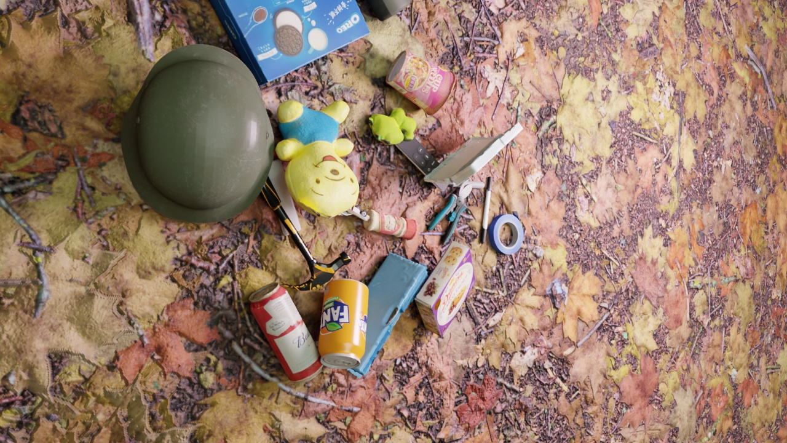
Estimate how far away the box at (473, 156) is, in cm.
112.4
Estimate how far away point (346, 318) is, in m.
0.938
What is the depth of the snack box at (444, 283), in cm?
111.5
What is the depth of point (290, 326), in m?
0.916
